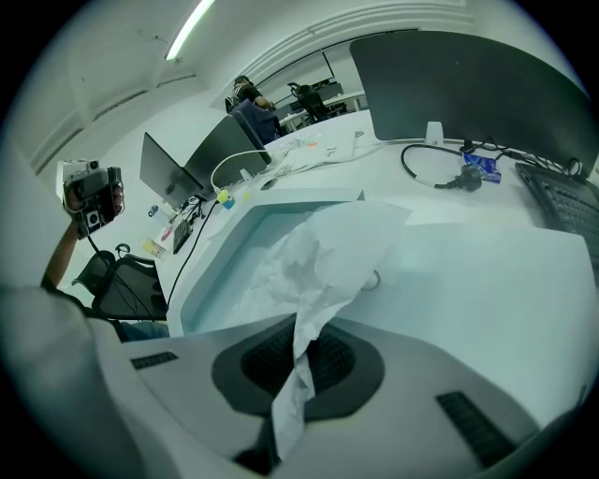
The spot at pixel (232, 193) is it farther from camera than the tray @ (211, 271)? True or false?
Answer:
True
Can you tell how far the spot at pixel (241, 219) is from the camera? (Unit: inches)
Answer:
9.3
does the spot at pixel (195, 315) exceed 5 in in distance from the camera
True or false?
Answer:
True
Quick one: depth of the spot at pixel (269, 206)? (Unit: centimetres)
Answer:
22.8
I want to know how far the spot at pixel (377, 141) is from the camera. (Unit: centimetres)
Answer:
31.9
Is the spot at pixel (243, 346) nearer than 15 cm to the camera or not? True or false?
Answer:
True
